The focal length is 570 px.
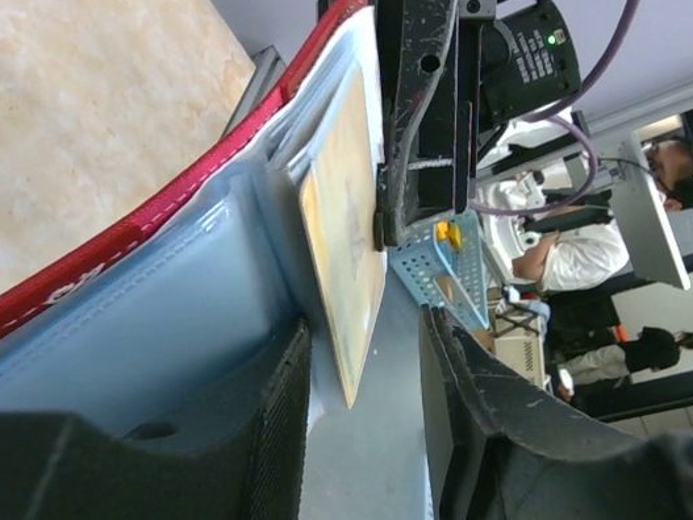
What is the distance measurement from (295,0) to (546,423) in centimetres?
71.9

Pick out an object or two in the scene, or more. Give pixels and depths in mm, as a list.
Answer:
- pale blue pocket [149,312]: 99 mm

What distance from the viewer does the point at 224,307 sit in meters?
0.108

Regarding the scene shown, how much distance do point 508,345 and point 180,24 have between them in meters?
2.804

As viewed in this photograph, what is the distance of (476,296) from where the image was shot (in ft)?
3.140

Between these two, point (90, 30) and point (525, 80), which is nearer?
point (525, 80)

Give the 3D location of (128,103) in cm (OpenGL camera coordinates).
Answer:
(-18.0, 12.9, -47.4)

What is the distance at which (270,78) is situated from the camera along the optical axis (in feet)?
2.359

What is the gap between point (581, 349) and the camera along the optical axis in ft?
13.421

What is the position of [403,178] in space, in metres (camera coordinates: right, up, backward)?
(0.020, 0.029, -0.198)

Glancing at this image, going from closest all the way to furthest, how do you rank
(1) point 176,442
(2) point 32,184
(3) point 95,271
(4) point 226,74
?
(1) point 176,442 → (3) point 95,271 → (2) point 32,184 → (4) point 226,74

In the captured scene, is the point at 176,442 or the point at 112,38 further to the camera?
the point at 112,38

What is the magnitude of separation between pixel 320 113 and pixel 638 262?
44.04 inches

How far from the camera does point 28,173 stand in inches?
14.52

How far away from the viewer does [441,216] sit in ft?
0.798

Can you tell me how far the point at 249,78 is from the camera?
67.2 centimetres

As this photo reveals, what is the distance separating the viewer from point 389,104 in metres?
0.217

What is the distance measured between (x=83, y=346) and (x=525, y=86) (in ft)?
0.924
